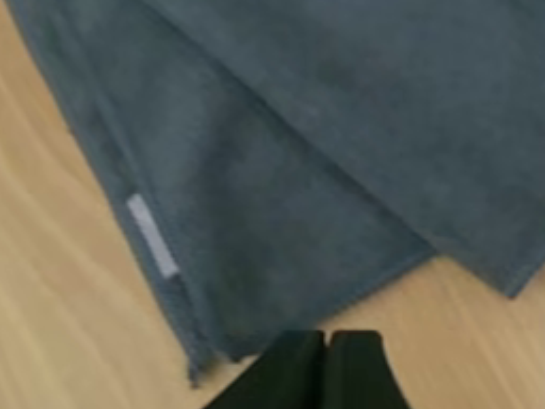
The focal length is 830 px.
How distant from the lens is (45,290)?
12.02 inches

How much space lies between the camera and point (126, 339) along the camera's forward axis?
0.292 m

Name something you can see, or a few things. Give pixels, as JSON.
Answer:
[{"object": "towel", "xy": [339, 13]}]

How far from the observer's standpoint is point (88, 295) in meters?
0.300

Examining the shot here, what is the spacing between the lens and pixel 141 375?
287 mm

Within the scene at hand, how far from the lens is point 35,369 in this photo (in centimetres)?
29.9

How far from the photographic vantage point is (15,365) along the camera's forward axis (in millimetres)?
301

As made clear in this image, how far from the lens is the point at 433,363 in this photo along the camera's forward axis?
0.861 ft

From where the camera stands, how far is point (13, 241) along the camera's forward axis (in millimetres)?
314
